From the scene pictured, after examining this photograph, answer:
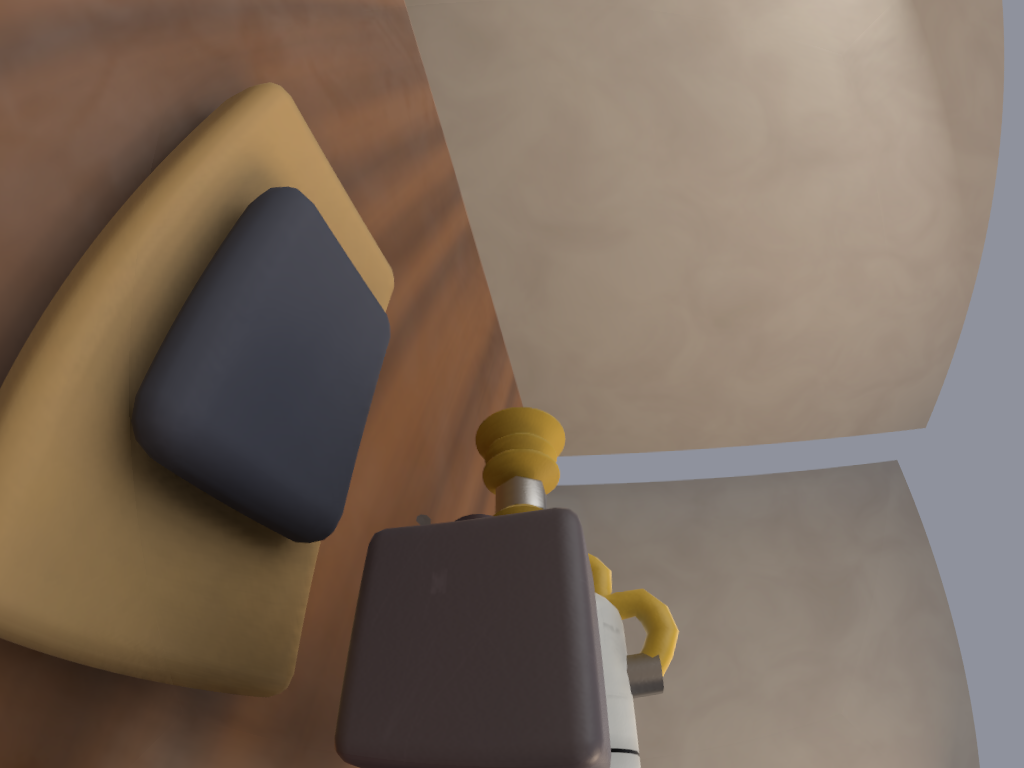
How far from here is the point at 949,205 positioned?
1.331 m

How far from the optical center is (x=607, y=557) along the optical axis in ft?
8.331

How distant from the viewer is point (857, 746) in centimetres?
134.5

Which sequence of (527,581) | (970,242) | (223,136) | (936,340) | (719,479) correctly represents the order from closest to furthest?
1. (527,581)
2. (223,136)
3. (970,242)
4. (936,340)
5. (719,479)

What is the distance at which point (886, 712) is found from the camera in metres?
1.402

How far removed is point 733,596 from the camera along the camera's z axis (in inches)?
84.76

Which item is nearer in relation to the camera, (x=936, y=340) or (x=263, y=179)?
(x=263, y=179)

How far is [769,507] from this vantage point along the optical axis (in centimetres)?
248.6

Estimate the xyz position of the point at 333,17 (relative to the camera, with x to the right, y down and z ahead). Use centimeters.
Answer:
(-7.1, -14.5, 14.6)

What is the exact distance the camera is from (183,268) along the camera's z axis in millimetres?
71

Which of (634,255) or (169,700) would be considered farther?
(634,255)

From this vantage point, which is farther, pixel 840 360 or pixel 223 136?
pixel 840 360

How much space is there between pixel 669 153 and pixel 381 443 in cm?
170.3

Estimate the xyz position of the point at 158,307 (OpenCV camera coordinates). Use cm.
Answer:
(-5.9, -1.3, 6.6)

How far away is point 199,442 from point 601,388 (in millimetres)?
2276

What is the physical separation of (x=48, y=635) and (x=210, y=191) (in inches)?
3.18

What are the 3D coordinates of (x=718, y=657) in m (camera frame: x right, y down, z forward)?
(0.986, 1.306, 1.932)

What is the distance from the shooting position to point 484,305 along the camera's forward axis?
1.014 feet

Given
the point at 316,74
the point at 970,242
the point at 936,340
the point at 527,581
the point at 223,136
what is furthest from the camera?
the point at 936,340

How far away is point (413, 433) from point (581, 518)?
273.3 cm

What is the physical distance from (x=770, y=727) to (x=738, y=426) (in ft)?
4.913

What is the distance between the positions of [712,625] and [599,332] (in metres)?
1.544

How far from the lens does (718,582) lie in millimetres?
2239
